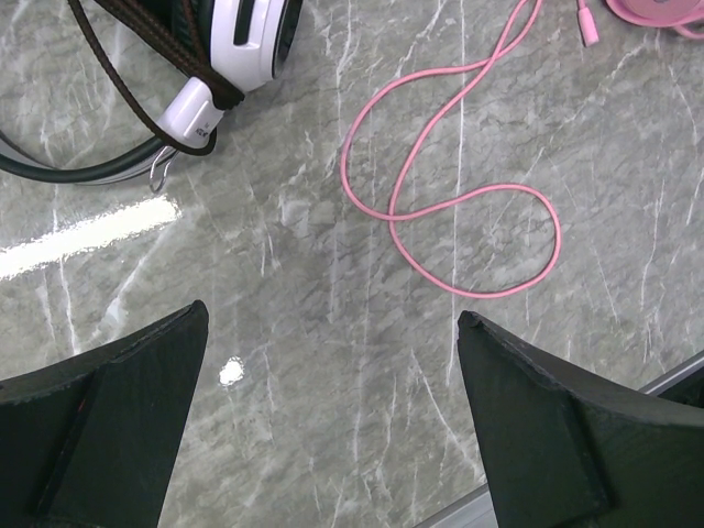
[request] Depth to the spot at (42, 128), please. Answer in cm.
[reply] About 26.7 centimeters
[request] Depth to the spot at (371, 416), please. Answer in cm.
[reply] About 34.8 centimeters
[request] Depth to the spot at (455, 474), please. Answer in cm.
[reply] About 37.6 centimeters
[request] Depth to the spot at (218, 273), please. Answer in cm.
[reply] About 30.5 centimeters
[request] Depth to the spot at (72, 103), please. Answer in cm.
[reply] About 27.1 centimeters
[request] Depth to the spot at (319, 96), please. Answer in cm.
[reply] About 31.9 centimeters
